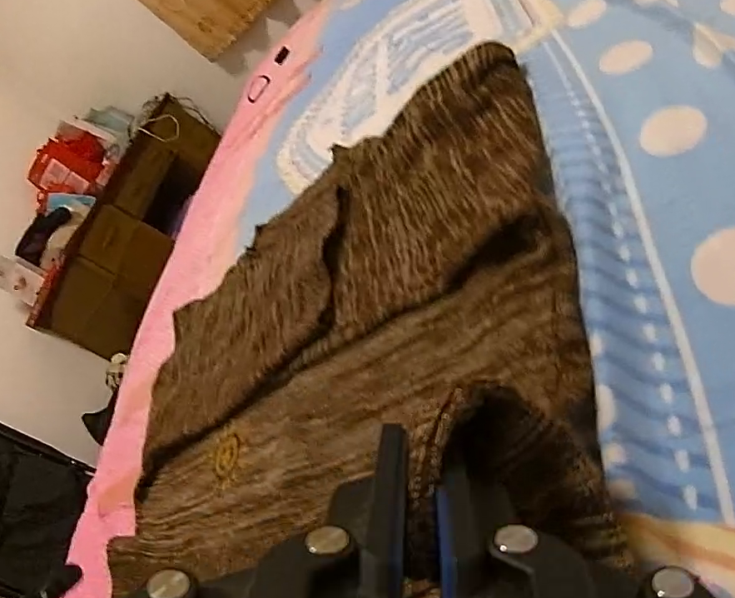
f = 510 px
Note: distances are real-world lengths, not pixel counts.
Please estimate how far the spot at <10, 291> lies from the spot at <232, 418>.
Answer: 187.4 cm
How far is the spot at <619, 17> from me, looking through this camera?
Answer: 22.8 cm
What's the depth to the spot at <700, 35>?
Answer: 17.5 cm
